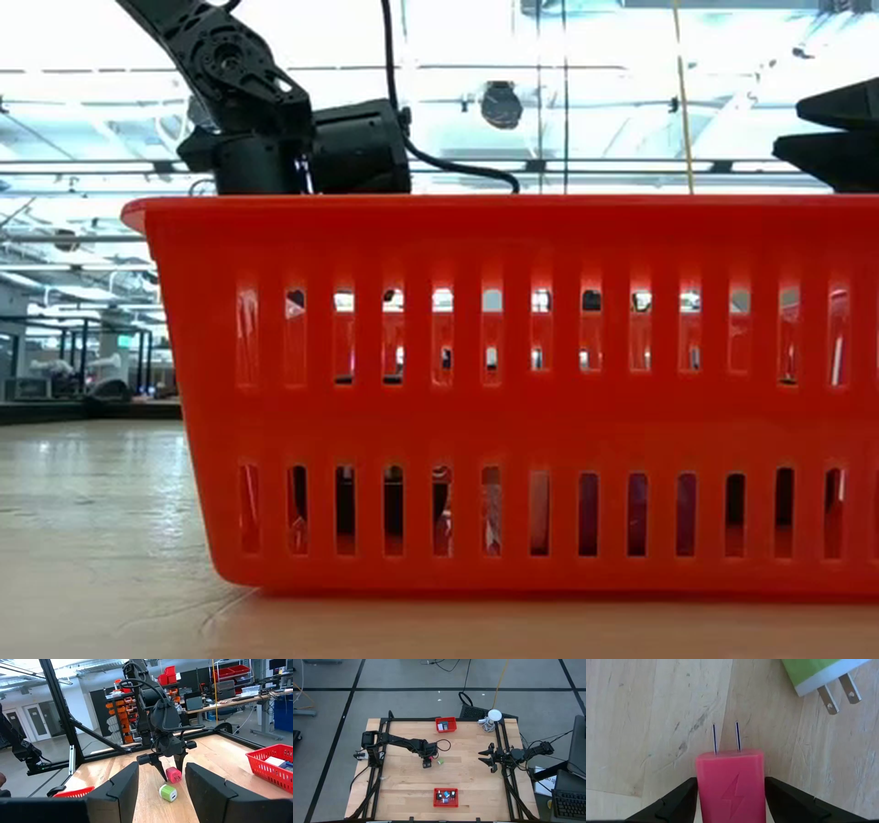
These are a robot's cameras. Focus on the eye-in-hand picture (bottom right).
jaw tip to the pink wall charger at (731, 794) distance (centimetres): 2.3
